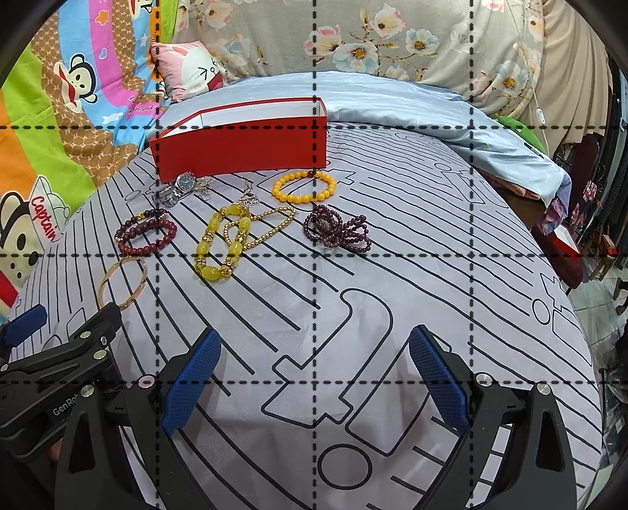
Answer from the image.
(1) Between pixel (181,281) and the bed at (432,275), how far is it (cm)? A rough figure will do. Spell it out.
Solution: nineteen centimetres
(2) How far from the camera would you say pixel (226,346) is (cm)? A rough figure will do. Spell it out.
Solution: thirteen centimetres
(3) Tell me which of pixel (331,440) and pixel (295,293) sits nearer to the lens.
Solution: pixel (331,440)
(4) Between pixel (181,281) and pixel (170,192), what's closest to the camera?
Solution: pixel (181,281)
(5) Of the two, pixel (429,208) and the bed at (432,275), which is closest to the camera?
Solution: the bed at (432,275)
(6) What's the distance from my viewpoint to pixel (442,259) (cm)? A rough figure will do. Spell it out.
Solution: seventeen centimetres
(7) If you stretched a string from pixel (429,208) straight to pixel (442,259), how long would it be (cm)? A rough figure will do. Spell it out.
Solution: seven centimetres
